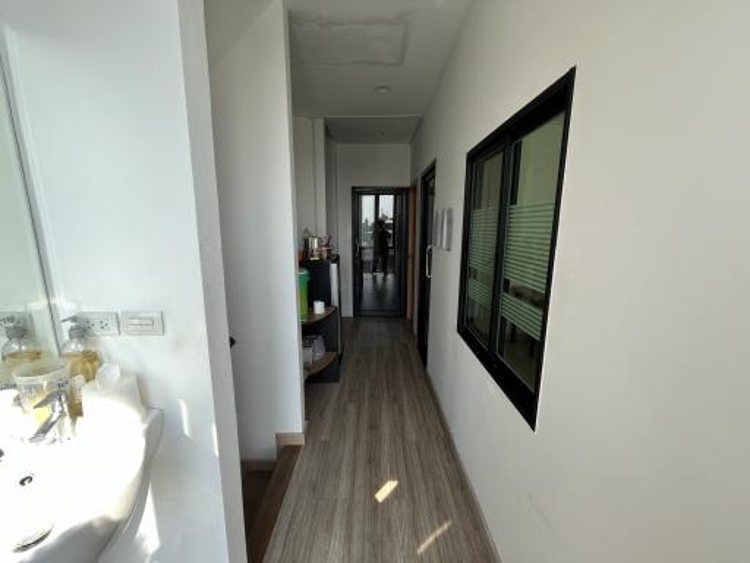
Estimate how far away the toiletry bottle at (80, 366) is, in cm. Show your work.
Endpoints: (65, 320), (82, 412)
Actual span ≈ 28.9 cm
Span in pixels = √((82 − 65)² + (412 − 320)²) = 94 px
Focal length ≈ 320 px
Distance from the camera = focal length × actual span ÷ span in pixels = 320 × 28.9 ÷ 94 = 98.4 cm
